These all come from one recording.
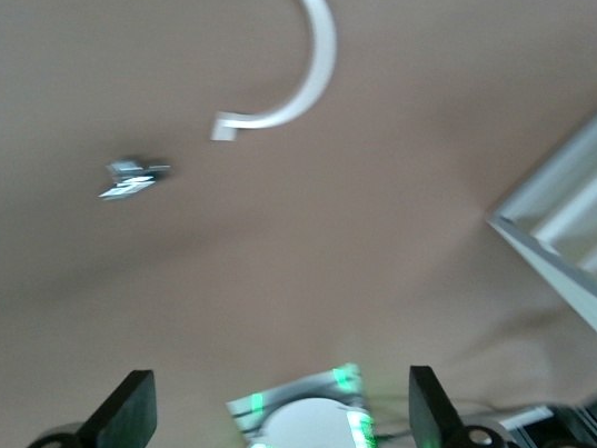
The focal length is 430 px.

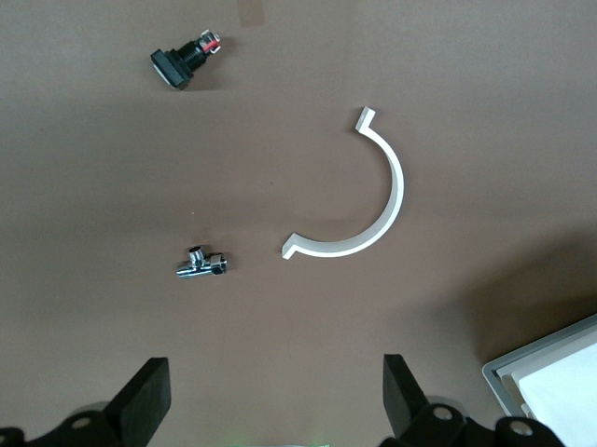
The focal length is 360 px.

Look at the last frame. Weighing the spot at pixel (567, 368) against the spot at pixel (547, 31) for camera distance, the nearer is the spot at pixel (547, 31).
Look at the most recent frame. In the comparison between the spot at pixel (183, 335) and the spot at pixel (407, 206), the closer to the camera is the spot at pixel (407, 206).
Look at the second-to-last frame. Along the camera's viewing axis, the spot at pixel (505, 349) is 26.8in out.
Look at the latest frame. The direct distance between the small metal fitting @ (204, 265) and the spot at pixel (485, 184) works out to 13.8in.
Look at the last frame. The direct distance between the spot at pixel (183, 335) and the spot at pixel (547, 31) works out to 21.9in.
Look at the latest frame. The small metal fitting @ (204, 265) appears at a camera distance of 17.3in.
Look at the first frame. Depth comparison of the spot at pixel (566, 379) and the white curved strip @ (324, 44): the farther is the spot at pixel (566, 379).
